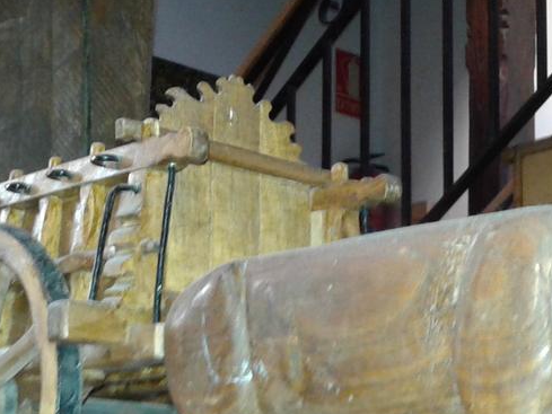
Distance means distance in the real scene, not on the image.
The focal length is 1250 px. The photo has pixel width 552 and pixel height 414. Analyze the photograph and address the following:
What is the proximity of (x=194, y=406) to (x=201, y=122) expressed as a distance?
13.3 inches

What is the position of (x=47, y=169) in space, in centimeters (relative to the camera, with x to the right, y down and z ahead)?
(-21, -3, 120)

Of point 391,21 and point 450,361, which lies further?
point 391,21

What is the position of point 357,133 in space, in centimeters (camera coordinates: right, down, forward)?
(33, -30, 509)

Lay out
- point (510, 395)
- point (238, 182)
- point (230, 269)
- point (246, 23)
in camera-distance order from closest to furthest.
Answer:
point (510, 395) < point (230, 269) < point (238, 182) < point (246, 23)

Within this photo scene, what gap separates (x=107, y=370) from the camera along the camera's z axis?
44.5 inches

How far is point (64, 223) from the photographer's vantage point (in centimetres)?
124

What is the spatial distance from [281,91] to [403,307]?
2.32 metres

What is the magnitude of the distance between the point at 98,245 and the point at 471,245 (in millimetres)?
388

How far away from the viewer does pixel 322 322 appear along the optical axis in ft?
3.12

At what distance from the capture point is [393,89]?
505cm

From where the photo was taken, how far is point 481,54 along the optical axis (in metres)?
4.11

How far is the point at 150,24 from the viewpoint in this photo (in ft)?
5.67

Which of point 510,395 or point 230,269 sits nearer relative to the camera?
point 510,395

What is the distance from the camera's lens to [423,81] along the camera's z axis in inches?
189

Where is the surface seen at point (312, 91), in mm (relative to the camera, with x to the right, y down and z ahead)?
(143, -447, 4919)

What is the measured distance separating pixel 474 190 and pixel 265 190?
1.98 m

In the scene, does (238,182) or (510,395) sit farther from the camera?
(238,182)

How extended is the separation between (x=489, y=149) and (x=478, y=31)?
171 cm

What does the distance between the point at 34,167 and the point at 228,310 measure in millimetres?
609

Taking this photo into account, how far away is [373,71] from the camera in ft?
16.6

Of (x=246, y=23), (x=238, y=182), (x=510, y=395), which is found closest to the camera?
(x=510, y=395)

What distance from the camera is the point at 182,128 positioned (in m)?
1.13
